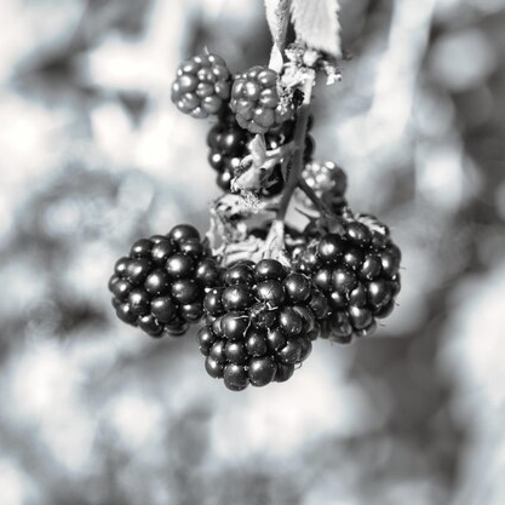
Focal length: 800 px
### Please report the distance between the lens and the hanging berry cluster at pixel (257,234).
14.8 centimetres

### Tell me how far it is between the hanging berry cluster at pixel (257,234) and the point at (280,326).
2.6 centimetres

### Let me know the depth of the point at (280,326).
12.7 centimetres

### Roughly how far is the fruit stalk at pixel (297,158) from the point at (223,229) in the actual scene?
1.9 centimetres

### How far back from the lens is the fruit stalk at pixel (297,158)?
13.8 centimetres

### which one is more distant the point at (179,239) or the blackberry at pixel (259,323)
the point at (179,239)

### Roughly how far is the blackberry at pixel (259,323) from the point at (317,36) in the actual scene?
4.5 centimetres

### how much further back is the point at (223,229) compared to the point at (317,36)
2.8 centimetres

